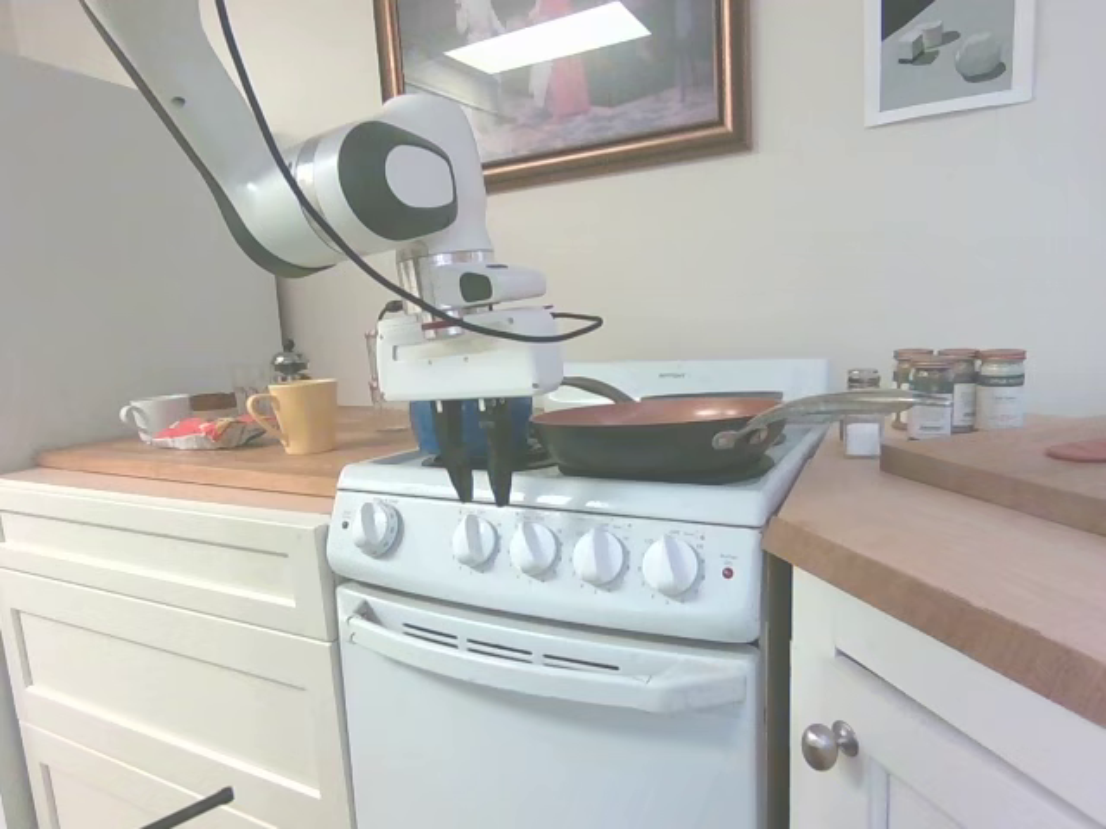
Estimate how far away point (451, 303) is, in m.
0.564
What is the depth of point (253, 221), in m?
0.527
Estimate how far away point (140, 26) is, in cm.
43.7
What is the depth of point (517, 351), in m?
0.558
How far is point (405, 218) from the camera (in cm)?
49.6
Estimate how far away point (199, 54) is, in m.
0.486
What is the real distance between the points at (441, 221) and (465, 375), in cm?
13.4
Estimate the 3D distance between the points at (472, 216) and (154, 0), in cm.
25.2
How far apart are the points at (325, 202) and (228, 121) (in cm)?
11.0
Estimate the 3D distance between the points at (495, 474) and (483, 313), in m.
0.145
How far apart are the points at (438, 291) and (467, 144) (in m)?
0.126
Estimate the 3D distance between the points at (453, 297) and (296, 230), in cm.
12.8
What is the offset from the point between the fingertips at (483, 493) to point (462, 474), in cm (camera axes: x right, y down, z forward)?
-2.0, -1.7, 0.5
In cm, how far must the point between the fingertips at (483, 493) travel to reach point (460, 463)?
3.5
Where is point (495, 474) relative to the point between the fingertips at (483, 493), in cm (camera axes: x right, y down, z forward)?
1.4, -2.0, -2.8
